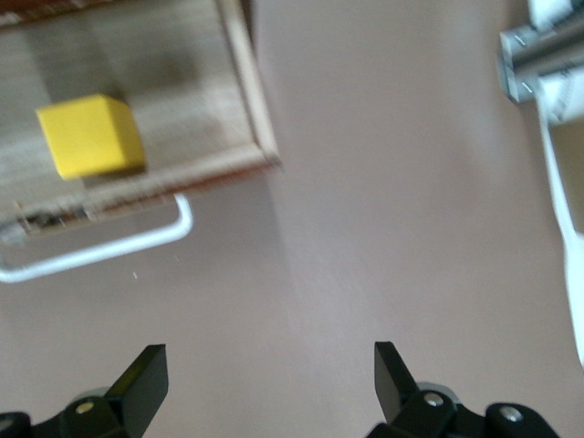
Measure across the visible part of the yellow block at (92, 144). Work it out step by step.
Actual span ~ 4.1 cm
Opposite edges: (81, 97), (100, 174)
Span in pixels = sqrt((100 - 81)**2 + (174 - 97)**2) = 79 px
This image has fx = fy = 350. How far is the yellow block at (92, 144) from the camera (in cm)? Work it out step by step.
Distance from the camera = focal length * actual span / span in pixels = 350 * 4.1 / 79 = 18.2 cm
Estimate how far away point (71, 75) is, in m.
0.290
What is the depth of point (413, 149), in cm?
44.8
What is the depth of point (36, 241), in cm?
42.0
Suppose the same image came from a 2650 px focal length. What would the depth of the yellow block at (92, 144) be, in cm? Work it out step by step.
Distance from the camera = focal length * actual span / span in pixels = 2650 * 4.1 / 79 = 137.5 cm
